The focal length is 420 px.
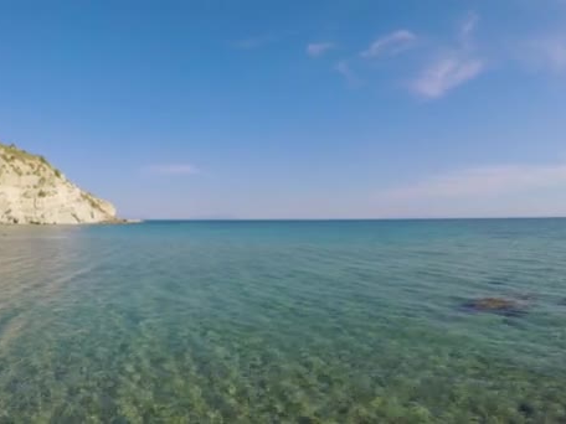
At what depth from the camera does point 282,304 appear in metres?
17.3

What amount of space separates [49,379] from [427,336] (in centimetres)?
1032

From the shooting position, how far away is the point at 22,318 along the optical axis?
44.8 ft

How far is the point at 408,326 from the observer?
46.0 feet

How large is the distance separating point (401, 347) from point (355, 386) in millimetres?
3235

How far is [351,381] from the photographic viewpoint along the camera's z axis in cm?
931

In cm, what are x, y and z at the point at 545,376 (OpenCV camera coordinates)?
(593, 374, 1001)

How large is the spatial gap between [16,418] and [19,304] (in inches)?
406

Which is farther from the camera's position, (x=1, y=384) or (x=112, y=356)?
(x=112, y=356)

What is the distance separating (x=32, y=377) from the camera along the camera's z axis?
8.74 metres

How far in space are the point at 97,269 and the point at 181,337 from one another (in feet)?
57.0

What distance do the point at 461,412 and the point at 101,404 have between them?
266 inches

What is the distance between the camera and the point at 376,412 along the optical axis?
25.9ft

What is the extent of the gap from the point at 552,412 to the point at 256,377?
572 cm

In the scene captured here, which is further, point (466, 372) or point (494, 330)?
point (494, 330)

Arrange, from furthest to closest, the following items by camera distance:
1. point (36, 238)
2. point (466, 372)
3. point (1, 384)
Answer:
1. point (36, 238)
2. point (466, 372)
3. point (1, 384)

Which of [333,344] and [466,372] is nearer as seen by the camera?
[466,372]

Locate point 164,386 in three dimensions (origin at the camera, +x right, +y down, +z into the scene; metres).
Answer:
(-2.51, 3.69, 8.66)

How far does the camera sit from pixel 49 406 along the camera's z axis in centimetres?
750

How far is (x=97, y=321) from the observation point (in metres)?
13.6

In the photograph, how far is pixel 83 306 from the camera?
1580cm

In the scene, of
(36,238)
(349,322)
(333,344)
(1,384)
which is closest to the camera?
(1,384)

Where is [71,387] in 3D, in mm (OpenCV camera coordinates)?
(-4395, 3651, 8347)
